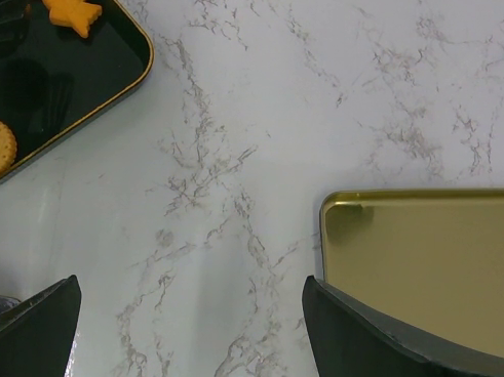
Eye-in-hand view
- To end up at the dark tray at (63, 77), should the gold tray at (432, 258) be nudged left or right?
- Left.
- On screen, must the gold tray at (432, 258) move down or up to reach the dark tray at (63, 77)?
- Up.
